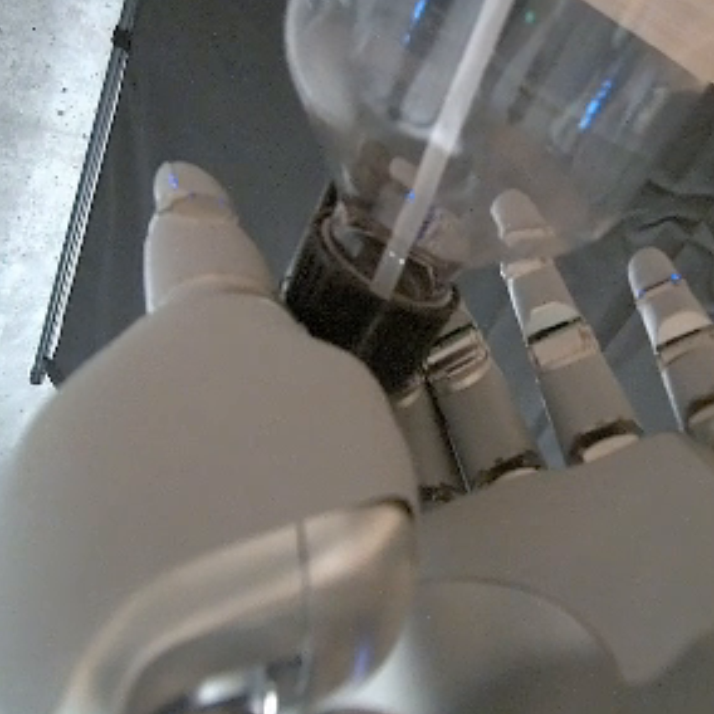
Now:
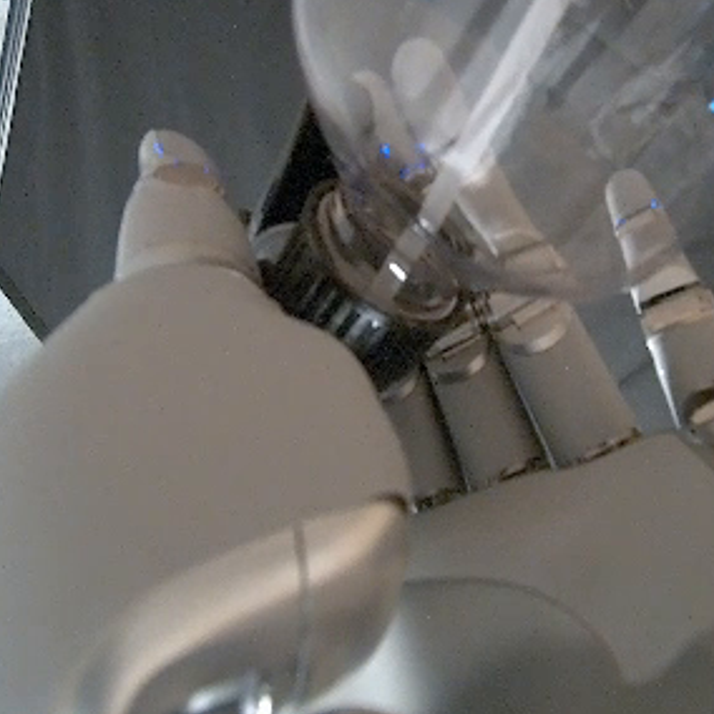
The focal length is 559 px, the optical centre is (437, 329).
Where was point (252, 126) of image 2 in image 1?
[293, 244]
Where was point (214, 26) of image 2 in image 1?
[262, 157]
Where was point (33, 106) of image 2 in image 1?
[102, 226]
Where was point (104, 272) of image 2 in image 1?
hidden
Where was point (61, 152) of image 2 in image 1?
[123, 269]
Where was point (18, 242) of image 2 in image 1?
[80, 352]
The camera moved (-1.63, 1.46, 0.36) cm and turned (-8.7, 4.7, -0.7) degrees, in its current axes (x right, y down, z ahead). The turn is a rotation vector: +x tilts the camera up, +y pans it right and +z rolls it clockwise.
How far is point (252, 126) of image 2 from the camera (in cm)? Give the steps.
In image 1: (293, 244)
Lens distortion: small, but non-square pixels can throw off triangulation
Depth ≈ 62.7 cm
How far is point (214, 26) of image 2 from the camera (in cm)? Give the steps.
In image 1: (262, 157)
Lens distortion: small, but non-square pixels can throw off triangulation
Depth ≈ 63.0 cm
